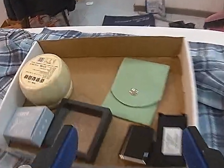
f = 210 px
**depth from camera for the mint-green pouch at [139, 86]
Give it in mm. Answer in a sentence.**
From the viewpoint of this photo, the mint-green pouch at [139, 86] is 281 mm away.

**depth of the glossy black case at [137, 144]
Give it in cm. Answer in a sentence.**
The estimated depth of the glossy black case at [137, 144] from the camera is 20.4 cm.

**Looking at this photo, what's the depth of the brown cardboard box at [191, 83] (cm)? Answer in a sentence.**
From where the picture was taken, the brown cardboard box at [191, 83] is about 23.1 cm away.

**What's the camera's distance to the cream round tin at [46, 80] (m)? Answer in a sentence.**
The cream round tin at [46, 80] appears at a camera distance of 0.252 m.

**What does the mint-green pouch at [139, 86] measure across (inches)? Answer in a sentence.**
The width of the mint-green pouch at [139, 86] is 2.8 in.

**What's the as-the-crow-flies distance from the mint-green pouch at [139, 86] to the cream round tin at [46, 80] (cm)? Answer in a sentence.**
The 3D distance between the mint-green pouch at [139, 86] and the cream round tin at [46, 80] comes to 12.3 cm.

